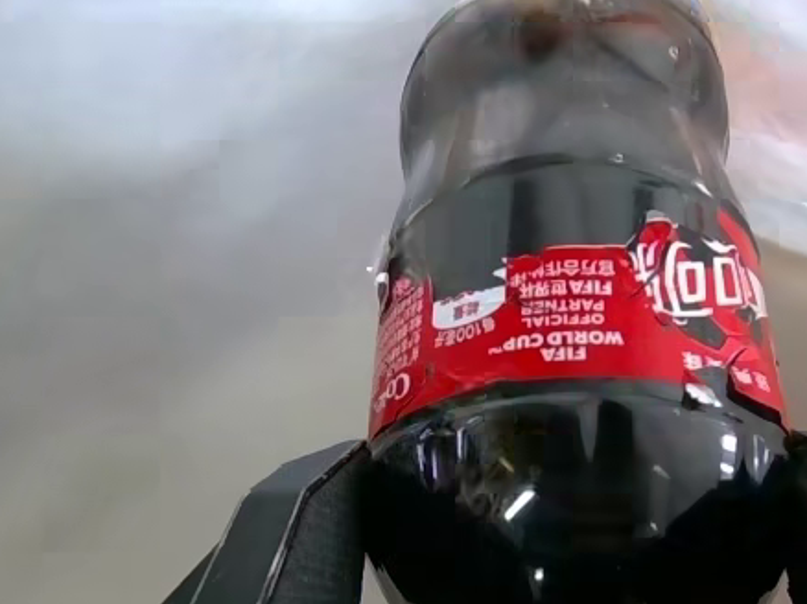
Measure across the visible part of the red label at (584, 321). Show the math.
True size ≈ 5.1 cm
Endpoints: (380, 329), (765, 315)
Size in the image = sqrt((765 - 380)^2 + (329 - 315)^2) = 385 px
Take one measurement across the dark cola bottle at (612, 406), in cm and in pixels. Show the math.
True size ≈ 5.1 cm
Endpoints: (371, 406), (782, 406)
Size in the image = 782 - 371 = 411 px
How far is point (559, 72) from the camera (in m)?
0.10
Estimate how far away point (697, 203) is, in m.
0.10
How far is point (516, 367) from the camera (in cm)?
8.2
